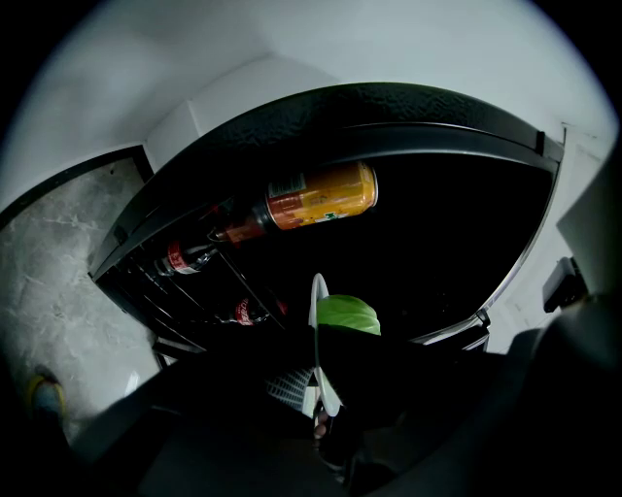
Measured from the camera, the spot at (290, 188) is 5 in away.
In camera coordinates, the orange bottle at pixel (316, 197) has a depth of 5 in.
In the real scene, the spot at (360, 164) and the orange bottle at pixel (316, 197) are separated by 2 in, point to point.
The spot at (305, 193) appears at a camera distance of 5 in.
